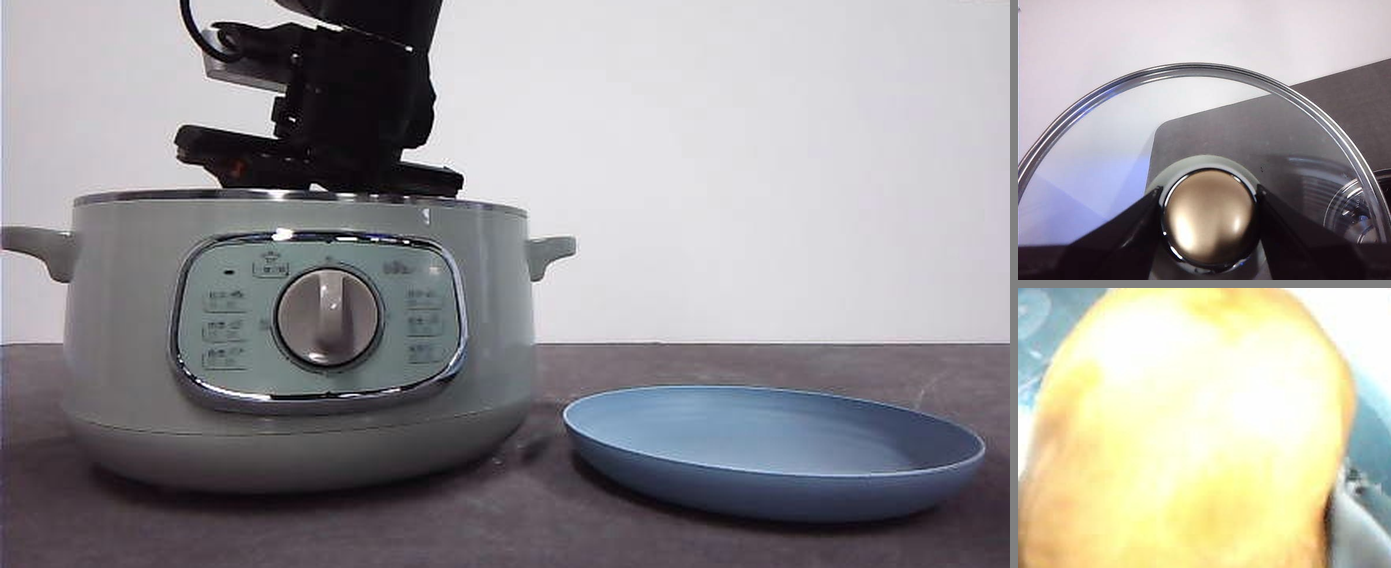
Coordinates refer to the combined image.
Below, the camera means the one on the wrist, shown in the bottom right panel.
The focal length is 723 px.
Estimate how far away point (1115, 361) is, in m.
0.106
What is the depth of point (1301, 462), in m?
0.107
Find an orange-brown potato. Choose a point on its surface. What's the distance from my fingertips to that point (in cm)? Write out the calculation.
Where the fingertips would meet: at (1168, 478), depth ≈ 13.4 cm
Orange-brown potato: at (1181, 488), depth ≈ 10.1 cm
Ahead = object depth - fingertip depth = 10.1 - 13.4 = -3.3 cm
Right of the fingertips ≈ 0.2 cm
Down from the fingertips ≈ -0.5 cm
Straight-line distance = sqrt(ahead^2 + right^2 + down^2) = sqrt((-3.3)^2 + 0.2^2 + (-0.5)^2) = 3.3 cm
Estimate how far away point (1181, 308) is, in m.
0.109
